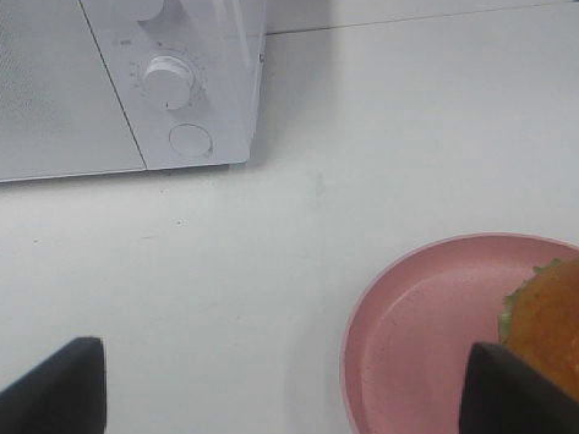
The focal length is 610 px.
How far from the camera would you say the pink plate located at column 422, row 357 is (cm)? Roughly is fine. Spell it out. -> Thirty-nine centimetres
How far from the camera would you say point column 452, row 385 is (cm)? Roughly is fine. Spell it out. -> Thirty-seven centimetres
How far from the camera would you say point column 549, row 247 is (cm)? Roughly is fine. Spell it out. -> Forty-one centimetres
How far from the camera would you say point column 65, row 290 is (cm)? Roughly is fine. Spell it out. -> Forty-seven centimetres
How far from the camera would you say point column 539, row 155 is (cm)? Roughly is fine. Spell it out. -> Fifty centimetres
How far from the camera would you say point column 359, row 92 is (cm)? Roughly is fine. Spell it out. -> Sixty centimetres
